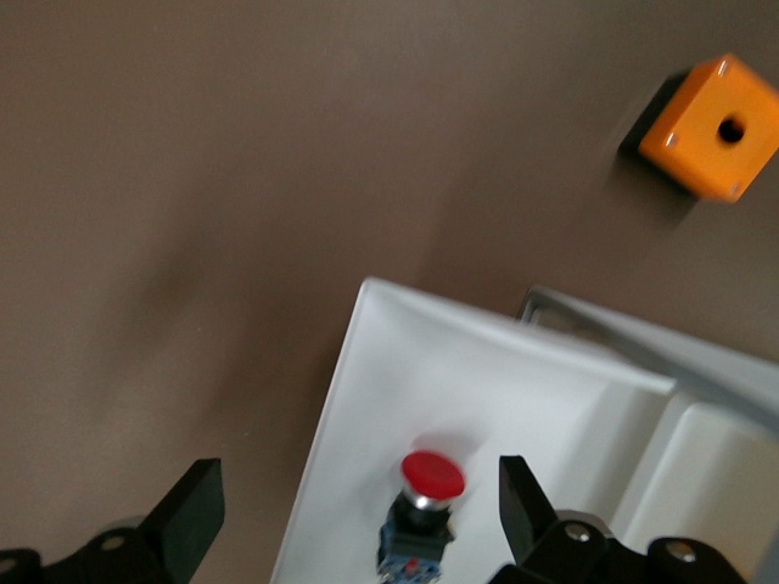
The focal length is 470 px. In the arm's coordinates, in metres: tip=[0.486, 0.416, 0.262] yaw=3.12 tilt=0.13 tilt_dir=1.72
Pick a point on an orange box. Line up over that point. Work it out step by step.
Orange box: at (712, 128)
Where the gripper would land: (367, 353)
Offset right in the image ≈ 0.254 m
Offset up in the image ≈ 0.132 m
Image right, in the arm's axes = (cos(yaw), sin(yaw)) = (cos(3.12), sin(3.12)) = (-1.000, 0.022)
Image up, in the arm's axes = (-sin(yaw), cos(yaw)) = (-0.022, -1.000)
Move = offset right · image right + offset up · image up = 0.254 · (-1.000, 0.022) + 0.132 · (-0.022, -1.000) = (-0.257, -0.126) m
Target = tip + move = (0.486, 0.416) + (-0.257, -0.126) = (0.229, 0.290) m
Distance to move = √((-0.257)² + (-0.126)²) = 0.286 m
Lined up to begin with (within 0.02 m)? 0.286 ≥ 0.02, so no
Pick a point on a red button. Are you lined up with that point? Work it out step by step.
Red button: at (426, 499)
Where the gripper would land: (367, 353)
Offset right in the image ≈ 0.033 m
Offset up in the image ≈ -0.082 m
Image right, in the arm's axes = (cos(yaw), sin(yaw)) = (cos(3.12), sin(3.12)) = (-1.000, 0.022)
Image up, in the arm's axes = (-sin(yaw), cos(yaw)) = (-0.022, -1.000)
Move = offset right · image right + offset up · image up = 0.033 · (-1.000, 0.022) + (-0.082) · (-0.022, -1.000) = (-0.031, 0.083) m
Target = tip + move = (0.486, 0.416) + (-0.031, 0.083) = (0.455, 0.499) m
Distance to move = √((-0.031)² + 0.083²) = 0.089 m
Lined up (within 0.02 m)? 0.089 ≥ 0.02, so no
